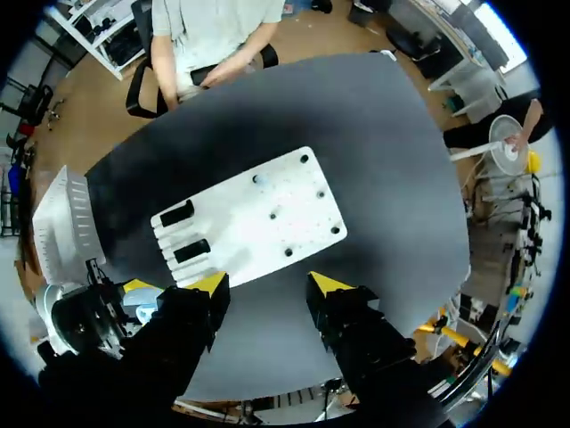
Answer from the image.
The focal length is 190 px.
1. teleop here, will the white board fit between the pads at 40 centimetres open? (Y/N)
Y
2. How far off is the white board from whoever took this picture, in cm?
Around 28.2 centimetres
